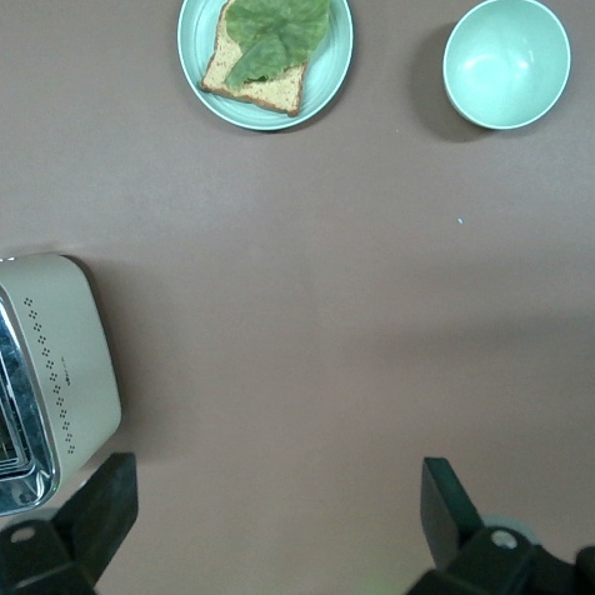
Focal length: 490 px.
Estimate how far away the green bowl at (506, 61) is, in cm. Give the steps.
Actual size: about 13.7 cm
Edge pixels: (443, 62), (570, 62)
Size in the image = 570 - 443 = 127 px
Distance = focal length * actual size / size in the image = 490 * 13.7 / 127 = 52.9 cm
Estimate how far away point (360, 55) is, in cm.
56.7
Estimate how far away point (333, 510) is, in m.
0.663
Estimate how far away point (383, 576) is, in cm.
67.8
